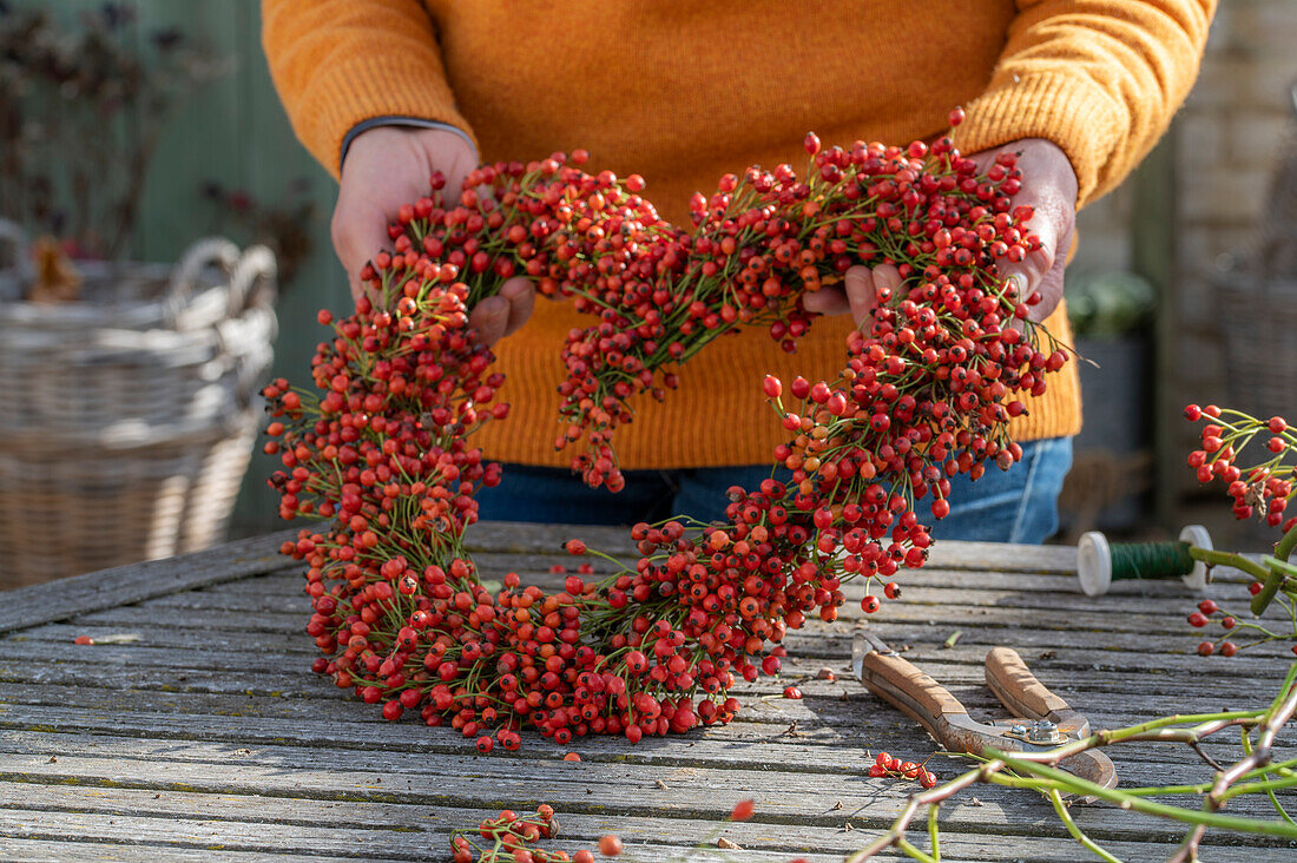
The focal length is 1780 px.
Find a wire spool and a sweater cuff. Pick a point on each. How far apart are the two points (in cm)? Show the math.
Wire spool: pixel (1140, 561), depth ≈ 110.2 cm
Sweater cuff: pixel (374, 103), depth ≈ 110.4 cm
Gap in the image plane ≈ 55.4 cm
Depth gap = 110.4 - 110.2 = 0.2 cm
Straight-line distance = √(gap in the image plane² + depth gap²) = √(55.4² + 0.2²) = 55.4 cm
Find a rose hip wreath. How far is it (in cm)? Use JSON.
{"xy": [634, 344], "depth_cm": 99.4}
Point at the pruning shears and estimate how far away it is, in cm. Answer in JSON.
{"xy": [972, 733], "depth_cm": 89.7}
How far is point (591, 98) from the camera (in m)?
1.185
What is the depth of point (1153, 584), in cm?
113.1
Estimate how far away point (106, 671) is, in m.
1.006
